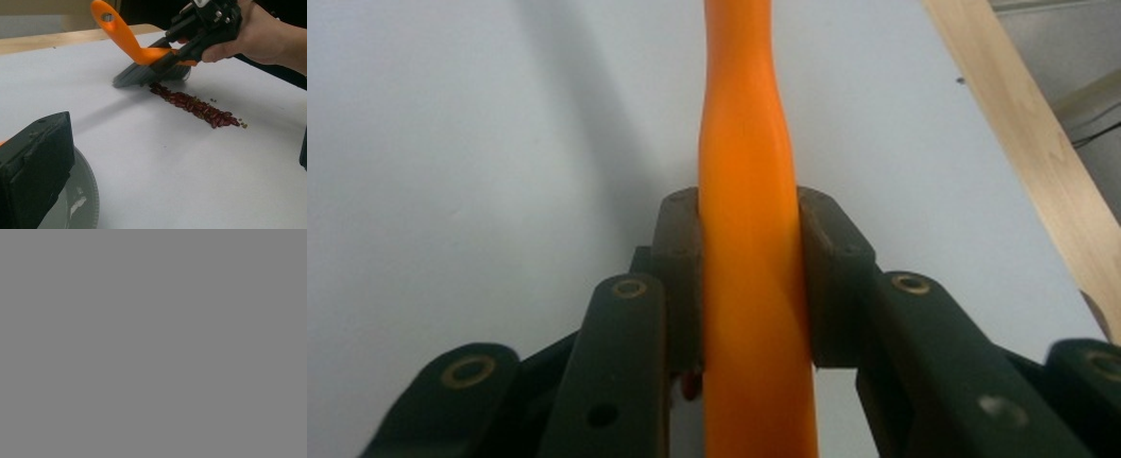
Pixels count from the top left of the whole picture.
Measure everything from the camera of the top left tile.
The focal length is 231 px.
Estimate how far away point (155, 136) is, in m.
0.284
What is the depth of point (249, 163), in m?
0.286
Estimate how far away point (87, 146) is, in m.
0.244
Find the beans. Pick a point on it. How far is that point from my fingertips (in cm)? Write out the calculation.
Where the fingertips would meet: pixel (183, 128), depth ≈ 11.2 cm
Beans: pixel (198, 108), depth ≈ 35.9 cm
Ahead = object depth - fingertip depth = 35.9 - 11.2 = 24.7 cm
Right of the fingertips ≈ 4.6 cm
Down from the fingertips ≈ -1.6 cm
Total distance = sqrt(ahead^2 + right^2 + down^2) = sqrt(24.7^2 + 4.6^2 + (-1.6)^2) = 25.2 cm
